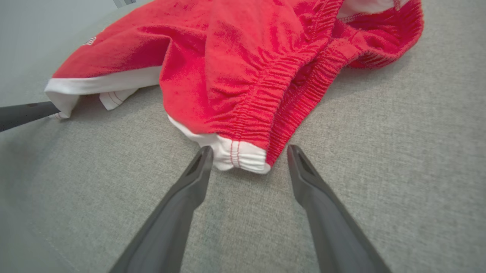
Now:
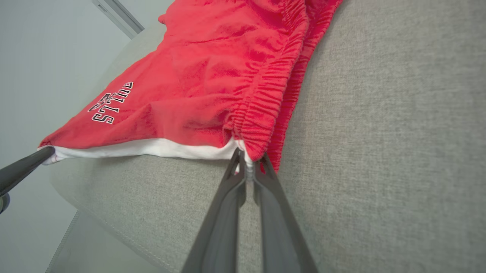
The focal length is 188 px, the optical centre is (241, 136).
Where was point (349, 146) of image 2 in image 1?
[421, 222]
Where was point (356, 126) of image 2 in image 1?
[428, 198]
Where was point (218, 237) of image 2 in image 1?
on the gripper
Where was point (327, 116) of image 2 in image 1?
[393, 176]
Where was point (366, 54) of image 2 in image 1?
[433, 116]
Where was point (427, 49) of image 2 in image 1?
out of view
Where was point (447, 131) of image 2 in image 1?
out of view
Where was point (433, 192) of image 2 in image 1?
out of view
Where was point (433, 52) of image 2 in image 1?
out of view
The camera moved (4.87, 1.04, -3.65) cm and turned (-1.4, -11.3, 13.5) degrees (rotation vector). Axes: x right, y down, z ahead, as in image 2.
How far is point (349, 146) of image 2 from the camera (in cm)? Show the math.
Same point in image 1: (421, 222)
Lens distortion: too large to triangulate
Depth ≈ 10.4 cm
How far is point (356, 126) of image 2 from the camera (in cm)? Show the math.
Same point in image 1: (428, 198)
Lens distortion: too large to triangulate
Depth ≈ 10.6 cm
